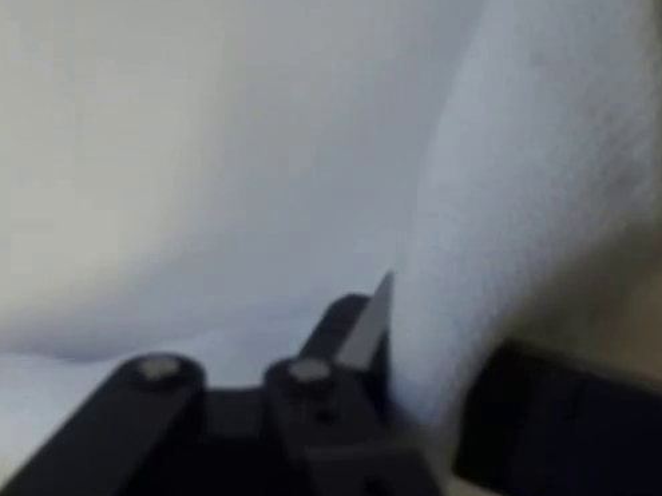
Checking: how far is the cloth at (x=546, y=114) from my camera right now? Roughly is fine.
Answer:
~139mm
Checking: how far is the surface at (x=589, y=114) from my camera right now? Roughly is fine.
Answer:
~139mm
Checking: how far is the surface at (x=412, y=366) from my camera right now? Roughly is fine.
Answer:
~139mm
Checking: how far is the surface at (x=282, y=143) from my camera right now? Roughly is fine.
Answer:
~194mm
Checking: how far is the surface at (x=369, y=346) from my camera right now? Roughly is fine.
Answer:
~141mm
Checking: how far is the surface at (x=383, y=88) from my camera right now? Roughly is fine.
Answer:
~190mm
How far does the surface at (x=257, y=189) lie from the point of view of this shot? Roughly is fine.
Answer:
~198mm
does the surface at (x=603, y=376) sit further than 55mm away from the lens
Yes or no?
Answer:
Yes
